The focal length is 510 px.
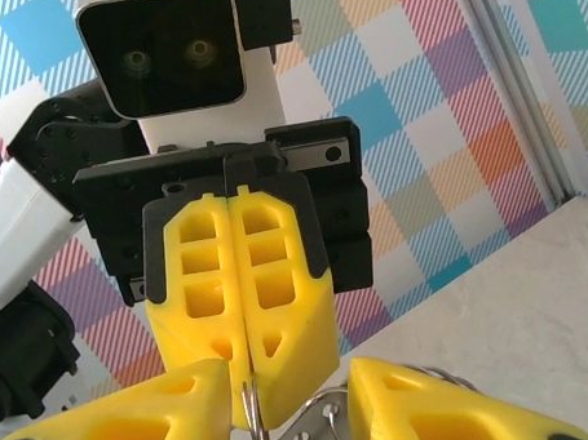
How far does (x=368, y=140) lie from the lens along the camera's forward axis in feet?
2.695

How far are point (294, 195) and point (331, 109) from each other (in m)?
0.662

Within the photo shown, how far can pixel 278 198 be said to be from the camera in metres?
0.155

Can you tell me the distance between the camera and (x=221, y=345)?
127 millimetres

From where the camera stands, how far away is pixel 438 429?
7.3 centimetres

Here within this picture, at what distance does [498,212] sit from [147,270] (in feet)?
2.864

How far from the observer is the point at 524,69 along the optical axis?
2.707 ft

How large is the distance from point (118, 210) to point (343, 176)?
8.3 cm

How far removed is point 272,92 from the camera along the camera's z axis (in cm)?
17.8

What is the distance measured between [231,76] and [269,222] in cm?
4.7

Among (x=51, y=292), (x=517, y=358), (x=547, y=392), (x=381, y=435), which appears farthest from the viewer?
(x=51, y=292)

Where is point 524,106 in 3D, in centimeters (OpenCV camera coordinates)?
(38.6, -19.1, 84.9)

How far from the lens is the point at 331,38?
2.517 feet

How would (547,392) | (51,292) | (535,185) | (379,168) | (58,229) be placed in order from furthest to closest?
(535,185) → (379,168) → (51,292) → (547,392) → (58,229)

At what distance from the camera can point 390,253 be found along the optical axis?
2.883 feet

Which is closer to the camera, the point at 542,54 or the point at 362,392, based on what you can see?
the point at 362,392

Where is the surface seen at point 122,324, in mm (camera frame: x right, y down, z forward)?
(-268, 162, 792)

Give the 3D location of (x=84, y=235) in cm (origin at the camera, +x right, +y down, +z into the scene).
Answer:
(-31.1, 2.3, 74.5)

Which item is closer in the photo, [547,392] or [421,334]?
[547,392]

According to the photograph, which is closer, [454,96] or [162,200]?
[162,200]

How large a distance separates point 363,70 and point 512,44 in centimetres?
24.8

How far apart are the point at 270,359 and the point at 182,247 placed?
0.042 metres

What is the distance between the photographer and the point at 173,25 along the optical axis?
0.445 feet
